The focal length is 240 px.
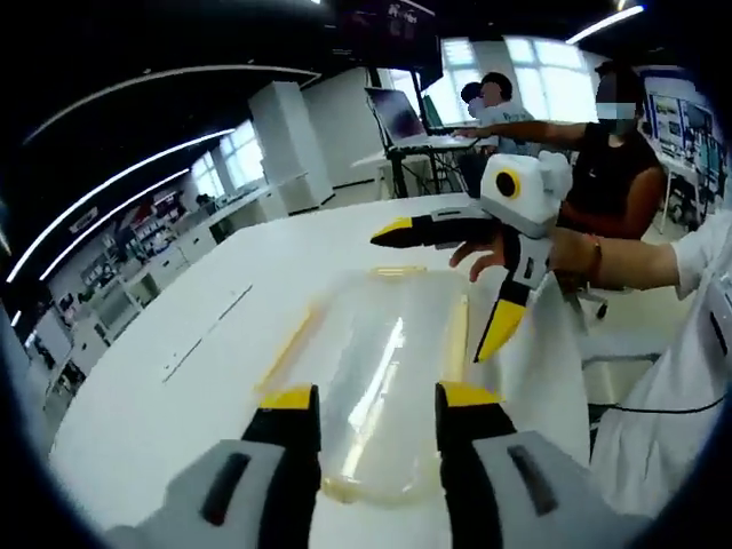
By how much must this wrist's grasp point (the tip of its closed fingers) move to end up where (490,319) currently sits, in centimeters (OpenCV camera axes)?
(8.1, -2.0, 2.1)

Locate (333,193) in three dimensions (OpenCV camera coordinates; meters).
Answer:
(-0.743, -1.513, 4.380)

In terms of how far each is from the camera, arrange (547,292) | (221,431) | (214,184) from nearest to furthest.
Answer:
(221,431) → (547,292) → (214,184)

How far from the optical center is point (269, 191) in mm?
2770

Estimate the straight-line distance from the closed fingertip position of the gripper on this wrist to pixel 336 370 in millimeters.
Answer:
140

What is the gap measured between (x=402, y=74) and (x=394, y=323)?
14.936ft

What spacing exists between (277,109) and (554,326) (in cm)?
439.5

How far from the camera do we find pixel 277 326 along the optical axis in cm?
34.1

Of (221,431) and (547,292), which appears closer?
(221,431)

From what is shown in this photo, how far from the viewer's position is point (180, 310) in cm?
49.4

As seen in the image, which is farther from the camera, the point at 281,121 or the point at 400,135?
the point at 281,121

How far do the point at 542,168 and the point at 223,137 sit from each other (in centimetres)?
619.7

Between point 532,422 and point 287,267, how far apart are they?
51.1 centimetres

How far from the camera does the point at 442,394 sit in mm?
92

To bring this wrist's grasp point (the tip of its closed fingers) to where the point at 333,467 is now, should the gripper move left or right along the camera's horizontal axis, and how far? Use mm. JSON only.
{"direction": "left", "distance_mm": 30}

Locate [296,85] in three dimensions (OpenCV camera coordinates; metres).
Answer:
(-1.397, -3.473, 3.289)

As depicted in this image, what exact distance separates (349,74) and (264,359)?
4.832 meters

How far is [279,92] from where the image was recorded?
2980mm

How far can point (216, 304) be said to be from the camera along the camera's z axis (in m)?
0.455

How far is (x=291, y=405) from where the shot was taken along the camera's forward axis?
86 millimetres

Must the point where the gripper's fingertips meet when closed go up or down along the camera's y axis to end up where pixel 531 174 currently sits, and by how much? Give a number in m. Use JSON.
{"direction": "up", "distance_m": 0.132}

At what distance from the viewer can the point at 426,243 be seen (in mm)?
247

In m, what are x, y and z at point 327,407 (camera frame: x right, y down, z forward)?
(-0.044, 0.132, 0.208)

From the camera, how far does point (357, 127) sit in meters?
3.844

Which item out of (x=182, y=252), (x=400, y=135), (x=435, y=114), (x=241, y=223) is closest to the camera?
(x=400, y=135)

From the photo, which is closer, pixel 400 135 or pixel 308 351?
pixel 308 351

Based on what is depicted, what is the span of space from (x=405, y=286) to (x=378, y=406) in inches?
7.22
